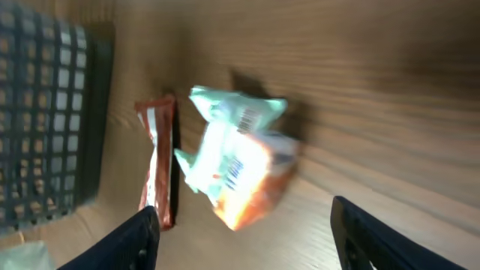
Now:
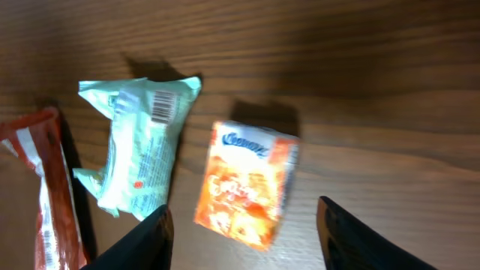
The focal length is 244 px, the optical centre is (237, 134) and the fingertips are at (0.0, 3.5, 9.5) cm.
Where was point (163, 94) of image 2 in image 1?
[249, 111]
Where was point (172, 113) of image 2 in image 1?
[252, 128]
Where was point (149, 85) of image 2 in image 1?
[240, 101]
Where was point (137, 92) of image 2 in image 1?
[230, 107]
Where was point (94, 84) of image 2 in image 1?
[202, 91]
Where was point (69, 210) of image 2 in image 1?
[166, 175]
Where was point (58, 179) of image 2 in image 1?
[164, 151]
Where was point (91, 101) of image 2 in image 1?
[197, 104]
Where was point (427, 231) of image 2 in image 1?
out of view
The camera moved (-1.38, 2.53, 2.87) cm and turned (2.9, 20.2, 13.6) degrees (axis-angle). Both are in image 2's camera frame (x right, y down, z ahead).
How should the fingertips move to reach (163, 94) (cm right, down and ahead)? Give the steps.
Same point in image 1: (249, 111)
Lens distortion: small
With the camera's turn undone = (249, 111) rotated by (-2.9, -20.2, -13.6) degrees = (157, 131)
Parallax in y = 131 - 94 = 37 px
Pixels from centre = 131 - 134 = -3 px
Depth = (focal length * move down - pixels from centre * move ahead) / parallax = (244 * 2.53 - (-3) * 2.87) / 37 = (617.32 - (-8.61)) / 37 = 625.93 / 37 = 16.9 cm
Right of the camera = (x - centre x) * depth / focal length = (163 - 237) * 16.9 / 244 = -5.1 cm
Down from the camera = (y - centre y) * depth / focal length = (94 - 134) * 16.9 / 244 = -2.8 cm
Offset = (right, down, depth) - fingertips = (-5.1, -2.8, 16.9) - (0.0, 3.5, 9.5) = (-5.1, -6.3, 7.4) cm
If I closed now, would that point be between the fingertips? no
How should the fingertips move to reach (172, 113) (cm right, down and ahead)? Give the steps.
Same point in image 1: (252, 128)
Lens distortion: small
With the camera's turn undone = (252, 128) rotated by (-2.9, -20.2, -13.6) degrees = (164, 147)
Parallax in y = 147 - 113 = 34 px
Pixels from centre = 147 - 134 = 13 px
Depth = (focal length * move down - pixels from centre * move ahead) / parallax = (244 * 2.53 - 13 * 2.87) / 34 = (617.32 - 37.31) / 34 = 580.01 / 34 = 17.1 cm
Right of the camera = (x - centre x) * depth / focal length = (172 - 237) * 17.1 / 244 = -4.6 cm
Down from the camera = (y - centre y) * depth / focal length = (113 - 134) * 17.1 / 244 = -1.5 cm
Offset = (right, down, depth) - fingertips = (-4.6, -1.5, 17.1) - (0.0, 3.5, 9.5) = (-4.6, -5.0, 7.6) cm
If I closed now, would that point be between the fingertips? no
